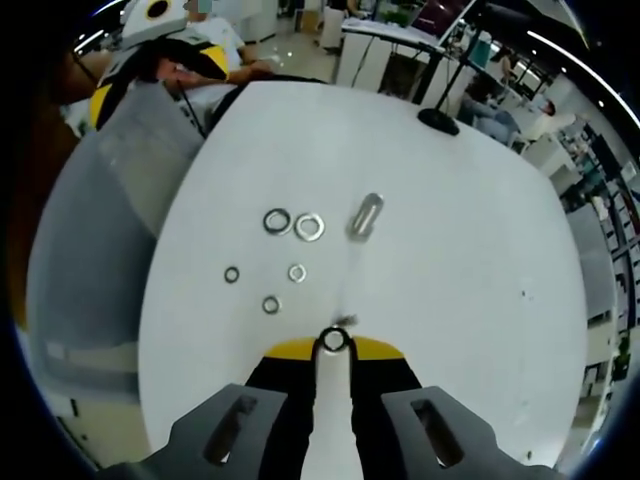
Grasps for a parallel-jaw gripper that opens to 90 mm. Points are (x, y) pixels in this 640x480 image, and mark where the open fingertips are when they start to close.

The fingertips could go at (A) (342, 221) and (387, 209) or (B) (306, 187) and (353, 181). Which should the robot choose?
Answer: A

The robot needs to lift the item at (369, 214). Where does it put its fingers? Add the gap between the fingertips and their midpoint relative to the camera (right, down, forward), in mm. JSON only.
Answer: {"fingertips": [[341, 210], [389, 221]], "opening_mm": 53, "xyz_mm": [42, -30, 221]}

